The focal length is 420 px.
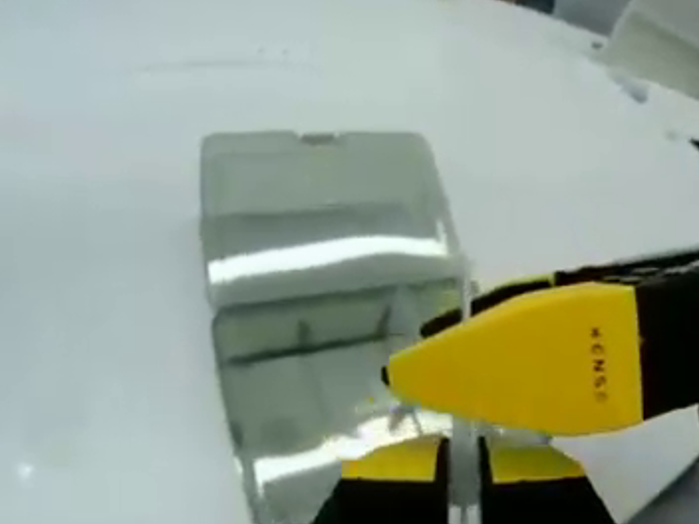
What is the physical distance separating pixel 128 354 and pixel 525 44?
0.932 metres

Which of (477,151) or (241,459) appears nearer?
(241,459)

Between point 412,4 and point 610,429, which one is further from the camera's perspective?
point 412,4

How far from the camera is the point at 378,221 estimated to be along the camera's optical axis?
28.1cm

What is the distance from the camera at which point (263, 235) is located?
258 mm

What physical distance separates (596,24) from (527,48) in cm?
70.0

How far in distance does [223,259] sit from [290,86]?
0.295 meters

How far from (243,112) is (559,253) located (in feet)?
1.140

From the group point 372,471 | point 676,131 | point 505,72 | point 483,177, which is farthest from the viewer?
point 676,131

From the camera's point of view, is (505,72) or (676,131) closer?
(505,72)

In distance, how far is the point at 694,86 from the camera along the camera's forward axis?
101.6 centimetres

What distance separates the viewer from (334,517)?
0.072m

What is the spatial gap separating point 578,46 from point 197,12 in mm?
994

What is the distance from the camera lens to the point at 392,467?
90mm

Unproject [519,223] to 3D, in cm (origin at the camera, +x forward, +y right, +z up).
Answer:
(38.1, 16.2, 3.8)

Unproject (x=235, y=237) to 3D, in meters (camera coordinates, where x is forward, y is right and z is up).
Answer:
(0.252, -0.071, 0.015)

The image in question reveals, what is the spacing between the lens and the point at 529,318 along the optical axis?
67 mm

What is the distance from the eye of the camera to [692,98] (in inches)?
42.04

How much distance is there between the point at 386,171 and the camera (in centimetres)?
29.7

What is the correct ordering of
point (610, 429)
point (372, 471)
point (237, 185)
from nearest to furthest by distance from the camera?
point (610, 429), point (372, 471), point (237, 185)

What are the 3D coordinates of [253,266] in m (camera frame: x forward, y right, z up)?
(0.247, -0.058, -0.003)

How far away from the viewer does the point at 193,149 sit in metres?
0.363

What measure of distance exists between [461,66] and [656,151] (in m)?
0.397
